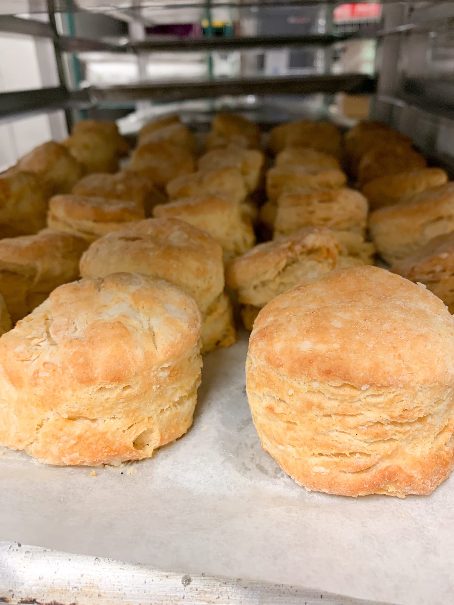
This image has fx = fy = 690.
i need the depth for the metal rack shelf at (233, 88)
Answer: 104.9 cm.
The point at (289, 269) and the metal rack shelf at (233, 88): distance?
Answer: 53.5 cm.
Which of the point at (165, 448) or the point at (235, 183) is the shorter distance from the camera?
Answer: The point at (165, 448).
